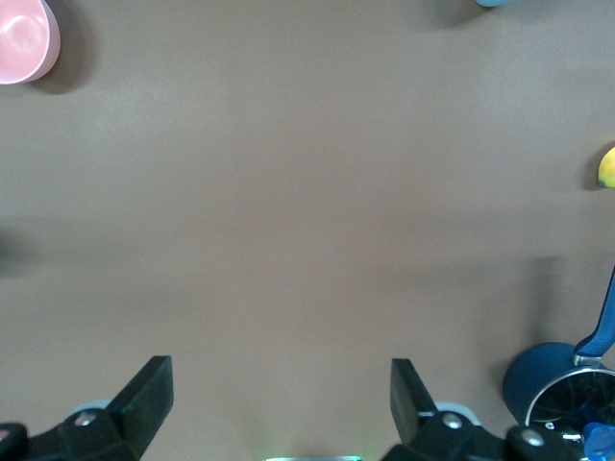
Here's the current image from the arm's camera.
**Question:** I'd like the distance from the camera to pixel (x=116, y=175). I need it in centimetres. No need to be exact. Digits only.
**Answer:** 55

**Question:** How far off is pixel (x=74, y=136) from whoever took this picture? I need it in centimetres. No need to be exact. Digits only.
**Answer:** 54

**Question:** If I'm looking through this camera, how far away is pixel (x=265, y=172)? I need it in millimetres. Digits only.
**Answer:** 547

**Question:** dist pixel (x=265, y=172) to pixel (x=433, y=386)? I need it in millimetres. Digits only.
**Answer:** 454

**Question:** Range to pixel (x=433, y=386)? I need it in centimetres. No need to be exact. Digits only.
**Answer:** 63

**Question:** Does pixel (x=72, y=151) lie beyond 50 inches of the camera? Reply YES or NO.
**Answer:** NO

